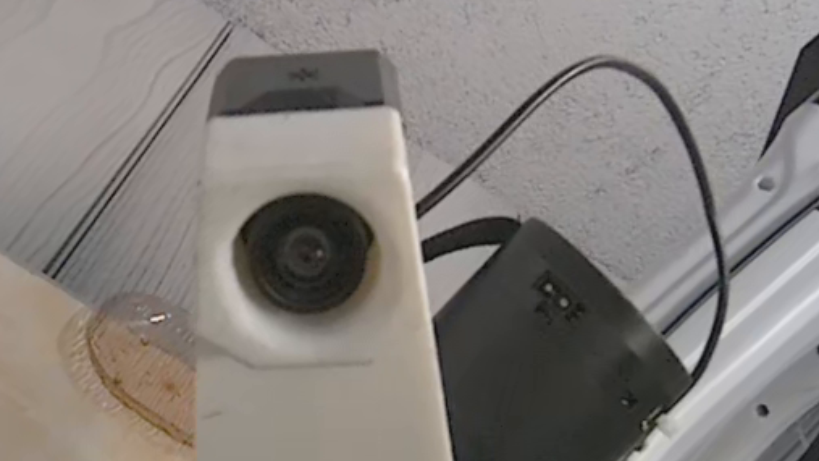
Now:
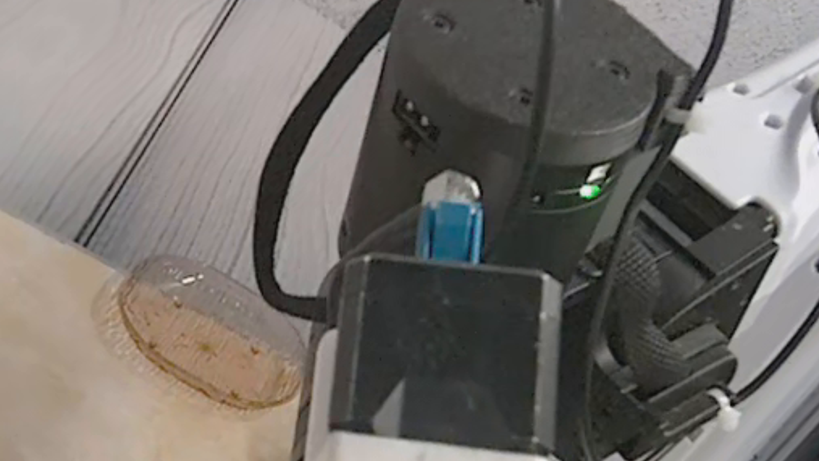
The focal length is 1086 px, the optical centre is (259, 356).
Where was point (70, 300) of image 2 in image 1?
[37, 331]
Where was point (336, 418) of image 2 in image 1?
moved
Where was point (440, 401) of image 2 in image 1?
moved
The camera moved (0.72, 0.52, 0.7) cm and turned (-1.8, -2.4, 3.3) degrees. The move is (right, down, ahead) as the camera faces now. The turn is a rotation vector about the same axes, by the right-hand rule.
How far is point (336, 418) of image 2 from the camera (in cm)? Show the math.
In image 1: it moved, so can't triangulate
Depth ≈ 14.3 cm
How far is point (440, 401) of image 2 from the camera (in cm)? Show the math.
In image 1: it moved, so can't triangulate
Depth ≈ 14.0 cm
